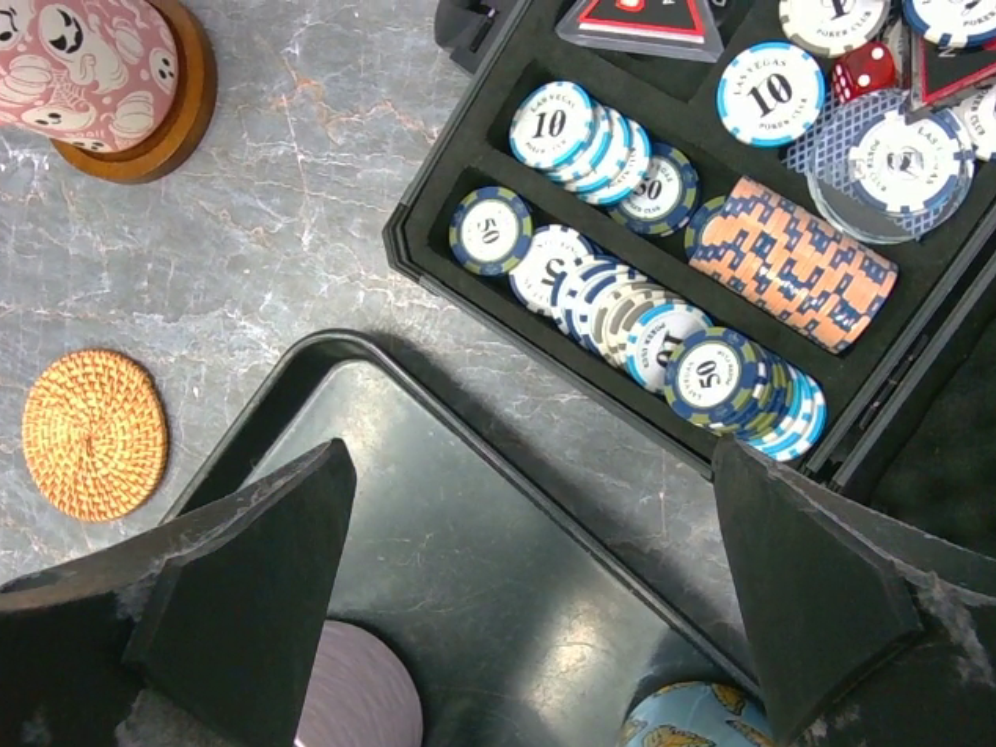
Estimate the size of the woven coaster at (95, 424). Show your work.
Actual span ≈ 9.8 cm
Edge pixels: (95, 350), (95, 520)
Span in the image = 520 - 350 = 170 px
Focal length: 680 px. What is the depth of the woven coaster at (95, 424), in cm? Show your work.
Distance = focal length × actual span / span in the image = 680 × 9.8 / 170 = 39.2 cm
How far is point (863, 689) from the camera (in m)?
0.082
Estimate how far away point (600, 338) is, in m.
0.286
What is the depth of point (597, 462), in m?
0.336
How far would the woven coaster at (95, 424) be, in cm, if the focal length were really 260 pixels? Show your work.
Distance = focal length × actual span / span in the image = 260 × 9.8 / 170 = 15.0 cm
